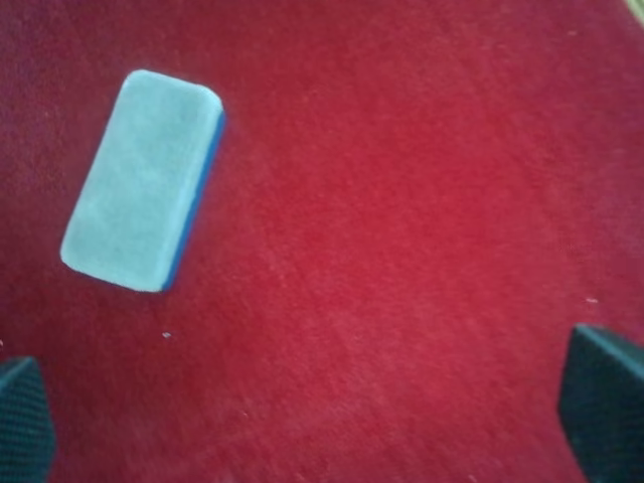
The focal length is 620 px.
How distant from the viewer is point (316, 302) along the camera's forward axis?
1.108 feet

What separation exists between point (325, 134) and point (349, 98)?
0.025m

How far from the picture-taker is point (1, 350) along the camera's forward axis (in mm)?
340

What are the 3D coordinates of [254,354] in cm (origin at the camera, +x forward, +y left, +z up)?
(33.5, 4.1, -5.4)

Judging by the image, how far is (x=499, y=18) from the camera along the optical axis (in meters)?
0.356

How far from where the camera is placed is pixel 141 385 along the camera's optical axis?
1.099 feet

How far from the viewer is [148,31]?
0.363 m

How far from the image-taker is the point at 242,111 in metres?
0.354

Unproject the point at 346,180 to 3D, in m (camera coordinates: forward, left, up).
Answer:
(0.346, -0.010, 0.042)

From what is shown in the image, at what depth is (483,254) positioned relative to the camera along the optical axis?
338mm

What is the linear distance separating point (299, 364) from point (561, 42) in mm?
233

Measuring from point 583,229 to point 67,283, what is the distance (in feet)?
0.931

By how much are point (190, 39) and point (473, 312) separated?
22.4cm

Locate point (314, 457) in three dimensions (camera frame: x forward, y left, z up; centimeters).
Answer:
(32.6, 0.8, -10.6)

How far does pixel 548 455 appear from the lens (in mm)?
322

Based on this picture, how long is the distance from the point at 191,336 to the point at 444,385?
0.455 ft

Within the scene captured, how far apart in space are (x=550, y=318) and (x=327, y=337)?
0.393 feet

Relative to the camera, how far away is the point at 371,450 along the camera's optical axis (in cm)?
32.6
